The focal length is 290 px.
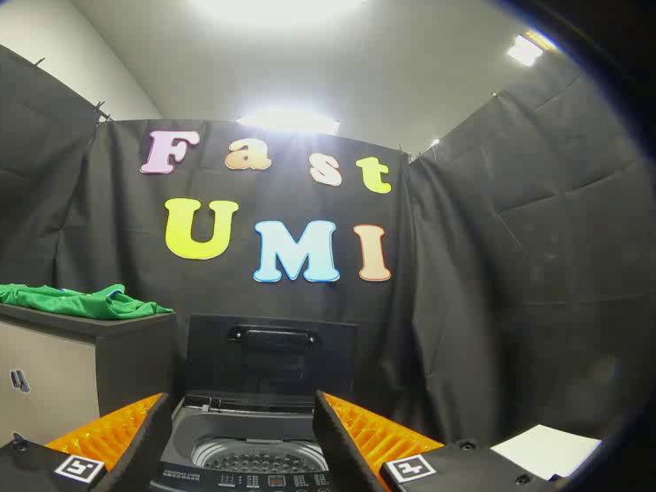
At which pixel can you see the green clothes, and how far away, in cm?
(64, 299), 25.6 cm

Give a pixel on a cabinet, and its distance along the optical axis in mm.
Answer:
[47,370], 205 mm

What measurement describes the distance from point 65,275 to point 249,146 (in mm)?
1145

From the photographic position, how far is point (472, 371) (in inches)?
34.69

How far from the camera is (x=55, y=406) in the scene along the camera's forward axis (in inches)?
7.58

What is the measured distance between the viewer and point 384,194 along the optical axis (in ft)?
5.051

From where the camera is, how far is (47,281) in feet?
2.348

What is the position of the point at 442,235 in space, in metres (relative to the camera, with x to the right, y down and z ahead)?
(0.566, -0.075, 1.341)

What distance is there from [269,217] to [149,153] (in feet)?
2.404

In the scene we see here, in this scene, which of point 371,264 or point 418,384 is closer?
point 418,384

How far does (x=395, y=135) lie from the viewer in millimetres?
2884

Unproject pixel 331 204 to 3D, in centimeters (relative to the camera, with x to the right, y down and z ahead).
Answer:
(2.4, -23.0, 139.6)

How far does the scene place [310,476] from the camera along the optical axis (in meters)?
0.321

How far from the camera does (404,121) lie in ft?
8.742

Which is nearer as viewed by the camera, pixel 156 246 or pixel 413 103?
pixel 156 246

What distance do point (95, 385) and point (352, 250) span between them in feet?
3.890

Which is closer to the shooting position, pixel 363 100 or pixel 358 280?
pixel 358 280

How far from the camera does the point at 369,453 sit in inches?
3.14

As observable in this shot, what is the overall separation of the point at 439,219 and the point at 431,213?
0.079 meters

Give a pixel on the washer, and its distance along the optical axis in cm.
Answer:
[251,484], 27.9 cm
